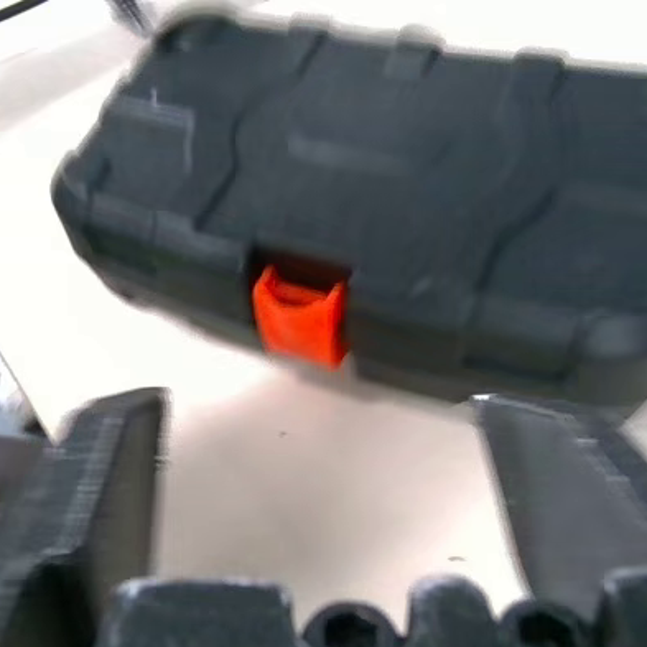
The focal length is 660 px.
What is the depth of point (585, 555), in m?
0.075
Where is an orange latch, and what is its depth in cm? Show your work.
Position in the image: (297, 316)
Edges: (291, 355), (308, 286)
Span in the image = √((308 - 291)² + (355 - 286)²) = 71 px
Real span ≈ 2.2 cm
Depth = focal length × real span / span in the image = 660 × 2.2 / 71 = 20.5 cm
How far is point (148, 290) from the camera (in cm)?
24.1
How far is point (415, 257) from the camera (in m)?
0.189
